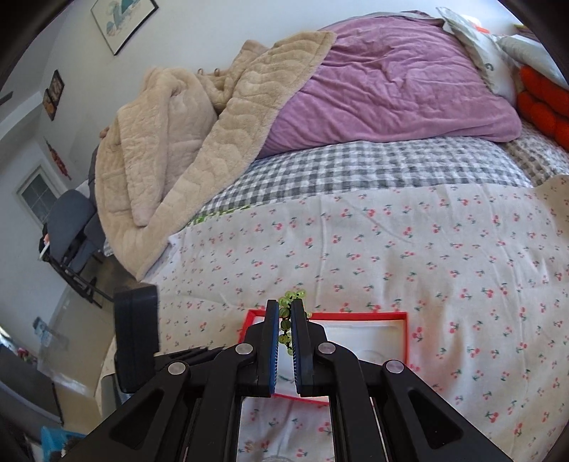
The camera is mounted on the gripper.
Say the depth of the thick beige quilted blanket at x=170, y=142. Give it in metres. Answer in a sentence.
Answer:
Measured from the camera, the thick beige quilted blanket at x=170, y=142 is 0.619 metres away.
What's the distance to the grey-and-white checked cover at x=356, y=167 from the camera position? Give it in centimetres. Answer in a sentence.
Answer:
The distance from the camera to the grey-and-white checked cover at x=356, y=167 is 37.3 centimetres.
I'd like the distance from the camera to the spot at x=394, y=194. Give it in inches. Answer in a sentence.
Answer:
Along the camera's viewing axis, the spot at x=394, y=194 is 11.9 inches out.
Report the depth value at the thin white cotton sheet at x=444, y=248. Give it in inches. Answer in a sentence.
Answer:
The thin white cotton sheet at x=444, y=248 lies at roughly 9.5 inches from the camera.
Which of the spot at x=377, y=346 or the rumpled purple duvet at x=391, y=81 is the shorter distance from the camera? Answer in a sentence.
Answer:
Weighing the spot at x=377, y=346 against the rumpled purple duvet at x=391, y=81 for camera distance, the nearer is the spot at x=377, y=346.
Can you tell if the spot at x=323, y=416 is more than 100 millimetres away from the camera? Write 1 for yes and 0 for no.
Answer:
1
